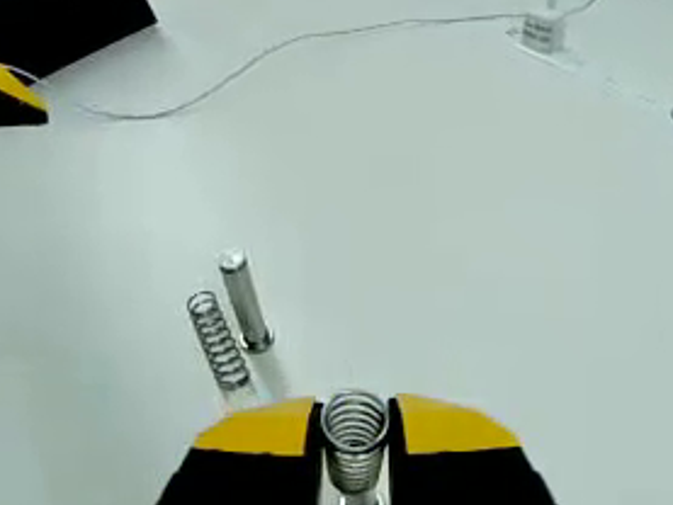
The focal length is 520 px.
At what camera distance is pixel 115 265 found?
282mm

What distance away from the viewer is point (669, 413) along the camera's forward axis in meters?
0.189

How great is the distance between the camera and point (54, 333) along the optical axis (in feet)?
0.812

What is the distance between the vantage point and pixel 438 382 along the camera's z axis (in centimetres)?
21.9

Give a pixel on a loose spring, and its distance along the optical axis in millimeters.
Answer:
[212, 341], 233 millimeters

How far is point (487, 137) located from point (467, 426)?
28.8 cm

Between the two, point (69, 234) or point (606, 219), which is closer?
point (606, 219)

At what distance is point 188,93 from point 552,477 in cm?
39.8

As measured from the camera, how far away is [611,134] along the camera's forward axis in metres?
0.337

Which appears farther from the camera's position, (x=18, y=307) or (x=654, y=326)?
(x=18, y=307)

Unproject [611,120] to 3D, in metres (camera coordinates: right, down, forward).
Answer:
(0.216, -0.097, 0.351)

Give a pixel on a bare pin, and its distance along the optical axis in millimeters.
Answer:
[239,299], 213 millimeters

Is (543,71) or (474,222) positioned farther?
(543,71)

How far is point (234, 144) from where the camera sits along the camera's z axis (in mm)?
361

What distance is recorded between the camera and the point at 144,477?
193 millimetres

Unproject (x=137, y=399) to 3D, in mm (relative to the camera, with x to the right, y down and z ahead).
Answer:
(-92, 71, 221)

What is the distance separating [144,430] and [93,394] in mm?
35

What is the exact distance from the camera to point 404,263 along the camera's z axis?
0.885 ft

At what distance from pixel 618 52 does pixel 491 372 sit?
39.8 centimetres
